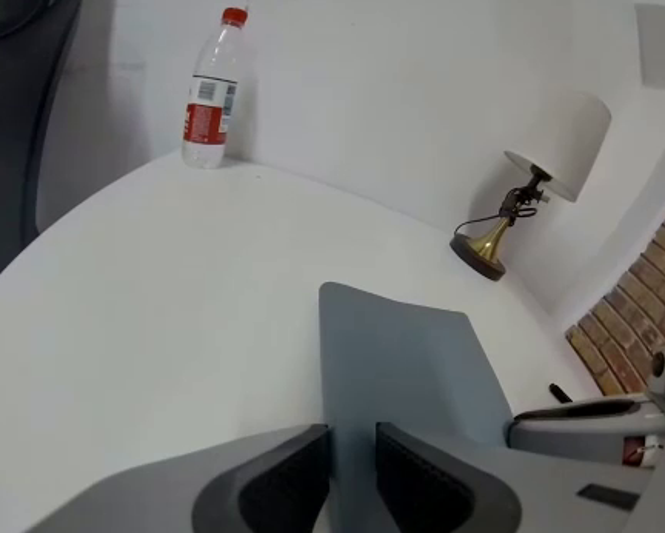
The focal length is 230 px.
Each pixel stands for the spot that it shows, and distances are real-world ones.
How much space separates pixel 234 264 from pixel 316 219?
0.147 meters

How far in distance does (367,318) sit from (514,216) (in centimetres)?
40.5

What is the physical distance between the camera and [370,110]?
38.2 centimetres

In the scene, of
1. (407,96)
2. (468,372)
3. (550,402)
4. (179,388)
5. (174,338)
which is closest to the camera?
(179,388)

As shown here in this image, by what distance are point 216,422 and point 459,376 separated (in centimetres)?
15.7

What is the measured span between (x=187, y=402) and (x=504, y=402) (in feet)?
0.691

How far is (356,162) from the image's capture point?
1.430 ft

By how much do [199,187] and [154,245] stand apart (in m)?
0.139

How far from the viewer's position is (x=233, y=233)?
0.714 ft

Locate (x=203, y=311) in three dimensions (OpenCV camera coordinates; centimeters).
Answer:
(-8.2, 2.7, 13.7)

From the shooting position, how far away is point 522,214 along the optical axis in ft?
1.184

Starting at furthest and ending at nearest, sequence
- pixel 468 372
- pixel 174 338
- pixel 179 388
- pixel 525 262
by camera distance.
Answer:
pixel 525 262 → pixel 468 372 → pixel 174 338 → pixel 179 388

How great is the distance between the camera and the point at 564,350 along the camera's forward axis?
0.961 feet

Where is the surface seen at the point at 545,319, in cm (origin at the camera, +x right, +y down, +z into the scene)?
(44.7, 9.6, 36.7)

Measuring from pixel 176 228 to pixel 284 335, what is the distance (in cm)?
14.7

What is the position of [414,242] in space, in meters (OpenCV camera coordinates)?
(0.136, -0.042, 0.376)

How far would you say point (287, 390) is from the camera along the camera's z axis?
0.372ft

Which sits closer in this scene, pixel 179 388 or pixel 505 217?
pixel 179 388

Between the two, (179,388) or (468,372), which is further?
(468,372)

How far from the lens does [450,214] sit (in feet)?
1.636

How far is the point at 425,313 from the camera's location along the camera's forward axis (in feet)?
0.588

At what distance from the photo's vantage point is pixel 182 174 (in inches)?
11.61

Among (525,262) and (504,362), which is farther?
(525,262)
